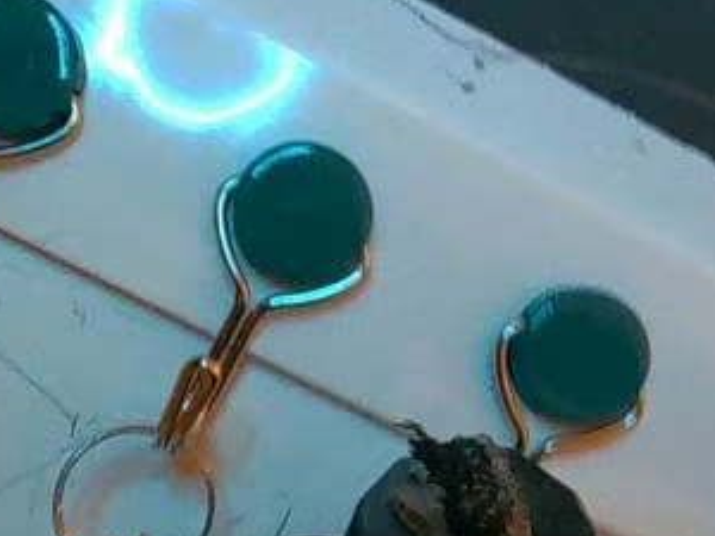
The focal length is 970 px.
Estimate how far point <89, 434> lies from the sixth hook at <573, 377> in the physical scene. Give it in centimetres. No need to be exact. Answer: 7 centimetres
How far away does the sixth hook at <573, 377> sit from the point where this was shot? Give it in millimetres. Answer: 133 millimetres
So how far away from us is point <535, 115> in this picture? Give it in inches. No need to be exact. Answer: 5 inches
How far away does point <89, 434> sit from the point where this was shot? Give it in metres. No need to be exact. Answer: 0.13 metres
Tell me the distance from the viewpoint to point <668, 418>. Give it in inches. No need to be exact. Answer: 5 inches
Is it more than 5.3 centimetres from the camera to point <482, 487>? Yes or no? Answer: yes
